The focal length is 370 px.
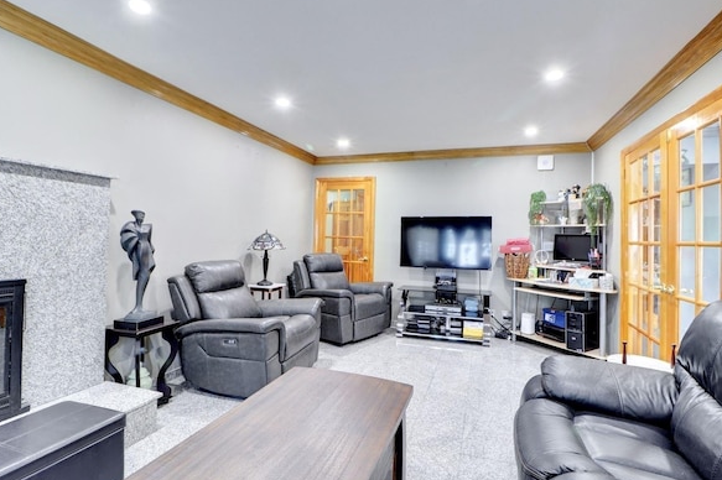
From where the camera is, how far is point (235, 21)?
219 centimetres

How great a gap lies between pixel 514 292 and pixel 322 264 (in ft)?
8.16

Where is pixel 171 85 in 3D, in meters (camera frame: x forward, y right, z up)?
(3.13, -1.63, 1.33)

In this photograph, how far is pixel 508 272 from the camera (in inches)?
188

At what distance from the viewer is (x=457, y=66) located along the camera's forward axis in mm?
2705

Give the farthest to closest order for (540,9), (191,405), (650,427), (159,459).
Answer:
(191,405) > (540,9) > (650,427) > (159,459)

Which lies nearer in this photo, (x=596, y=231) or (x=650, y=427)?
(x=650, y=427)

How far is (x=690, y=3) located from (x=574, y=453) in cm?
236

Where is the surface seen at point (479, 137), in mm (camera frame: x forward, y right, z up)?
(4558, 1475, 1270)

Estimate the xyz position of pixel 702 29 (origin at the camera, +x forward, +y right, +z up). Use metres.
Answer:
(2.20, 2.05, 1.27)

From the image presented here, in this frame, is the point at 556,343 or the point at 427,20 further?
the point at 556,343

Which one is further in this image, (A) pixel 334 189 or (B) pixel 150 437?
(A) pixel 334 189

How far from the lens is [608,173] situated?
411 cm

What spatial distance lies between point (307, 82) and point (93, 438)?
2724mm

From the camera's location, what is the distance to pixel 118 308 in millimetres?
2796

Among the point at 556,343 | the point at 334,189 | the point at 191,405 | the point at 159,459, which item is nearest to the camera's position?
the point at 159,459

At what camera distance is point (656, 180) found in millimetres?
3020

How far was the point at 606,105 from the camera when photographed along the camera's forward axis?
3.42 m

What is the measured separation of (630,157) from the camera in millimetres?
3482

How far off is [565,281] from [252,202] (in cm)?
380

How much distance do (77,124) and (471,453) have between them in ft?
10.9

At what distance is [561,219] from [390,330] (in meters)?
2.62

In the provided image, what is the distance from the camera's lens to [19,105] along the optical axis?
85.8 inches
